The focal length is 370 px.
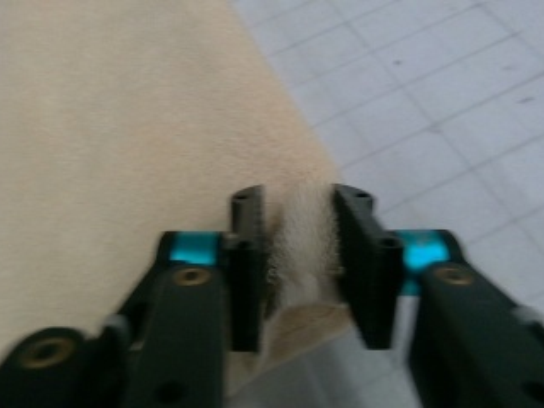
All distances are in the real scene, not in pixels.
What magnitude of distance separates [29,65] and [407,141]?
166 millimetres

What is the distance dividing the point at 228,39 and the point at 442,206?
0.11 metres

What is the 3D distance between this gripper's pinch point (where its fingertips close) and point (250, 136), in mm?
33

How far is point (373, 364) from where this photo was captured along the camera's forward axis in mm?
98

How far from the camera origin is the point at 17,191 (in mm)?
127

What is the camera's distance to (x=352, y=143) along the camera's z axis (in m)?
0.13

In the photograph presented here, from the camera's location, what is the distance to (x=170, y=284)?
2.59 inches

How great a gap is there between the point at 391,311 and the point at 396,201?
4.9cm

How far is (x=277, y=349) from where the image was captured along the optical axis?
8.6cm

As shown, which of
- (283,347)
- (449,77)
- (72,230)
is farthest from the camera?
(449,77)

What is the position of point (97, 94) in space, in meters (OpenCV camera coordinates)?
(-0.072, -0.045, 0.149)

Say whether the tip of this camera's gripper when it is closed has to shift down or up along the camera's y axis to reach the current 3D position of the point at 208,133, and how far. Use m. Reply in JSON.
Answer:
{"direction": "up", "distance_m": 0.031}

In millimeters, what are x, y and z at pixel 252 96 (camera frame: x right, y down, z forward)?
(-7, -39, 134)

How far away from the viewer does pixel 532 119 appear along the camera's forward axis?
12.4cm

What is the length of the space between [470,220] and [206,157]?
0.08m

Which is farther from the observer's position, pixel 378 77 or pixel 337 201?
pixel 378 77

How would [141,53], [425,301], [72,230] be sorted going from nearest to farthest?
1. [425,301]
2. [72,230]
3. [141,53]

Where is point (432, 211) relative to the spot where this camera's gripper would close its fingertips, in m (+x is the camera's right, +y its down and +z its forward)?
(0.044, -0.004, 0.001)

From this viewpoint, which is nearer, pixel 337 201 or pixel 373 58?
pixel 337 201

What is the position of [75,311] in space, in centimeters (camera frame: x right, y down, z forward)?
(-5.3, 2.9, 9.8)

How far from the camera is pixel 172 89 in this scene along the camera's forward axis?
0.14 metres

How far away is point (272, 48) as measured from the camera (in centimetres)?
15.0

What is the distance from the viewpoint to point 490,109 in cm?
12.7

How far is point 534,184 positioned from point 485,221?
0.067 ft

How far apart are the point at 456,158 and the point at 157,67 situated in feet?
0.39

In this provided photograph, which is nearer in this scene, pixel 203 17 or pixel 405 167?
pixel 405 167

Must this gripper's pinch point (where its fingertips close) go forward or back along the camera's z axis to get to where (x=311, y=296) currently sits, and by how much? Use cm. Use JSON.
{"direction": "back", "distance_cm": 2.4}
